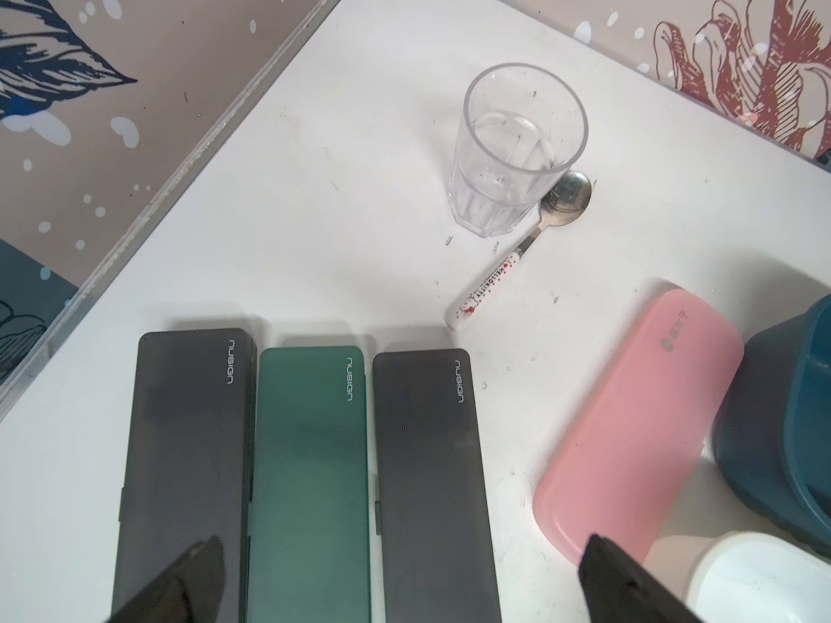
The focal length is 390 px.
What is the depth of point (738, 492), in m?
0.279
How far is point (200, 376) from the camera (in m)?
0.246
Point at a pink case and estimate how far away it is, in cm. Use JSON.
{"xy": [623, 465], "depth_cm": 27.1}
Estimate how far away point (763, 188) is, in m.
0.375
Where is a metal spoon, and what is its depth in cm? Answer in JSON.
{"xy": [565, 202], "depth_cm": 32.1}
